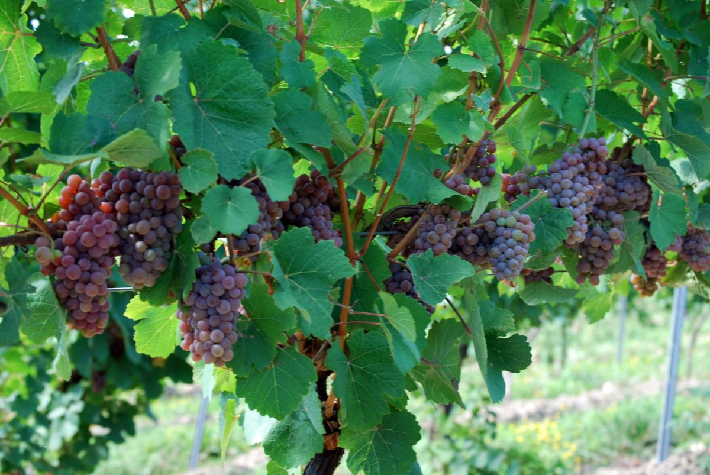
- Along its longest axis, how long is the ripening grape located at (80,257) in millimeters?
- 153 mm
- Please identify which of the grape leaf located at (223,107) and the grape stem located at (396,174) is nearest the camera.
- The grape leaf
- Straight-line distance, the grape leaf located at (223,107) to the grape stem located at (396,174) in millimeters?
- 241 mm
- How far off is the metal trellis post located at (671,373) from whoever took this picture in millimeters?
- 4383 mm
